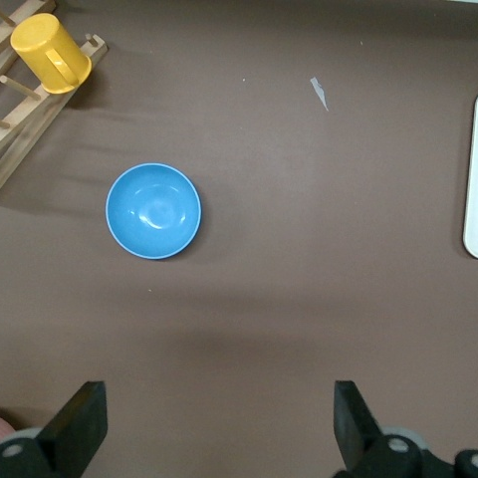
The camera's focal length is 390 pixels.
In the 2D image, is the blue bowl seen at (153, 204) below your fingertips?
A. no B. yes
A
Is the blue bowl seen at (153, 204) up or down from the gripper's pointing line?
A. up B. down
A
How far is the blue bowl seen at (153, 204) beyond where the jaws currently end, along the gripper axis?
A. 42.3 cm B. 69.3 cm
A
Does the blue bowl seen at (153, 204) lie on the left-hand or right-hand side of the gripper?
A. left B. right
A
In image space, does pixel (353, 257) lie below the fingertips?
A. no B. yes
A
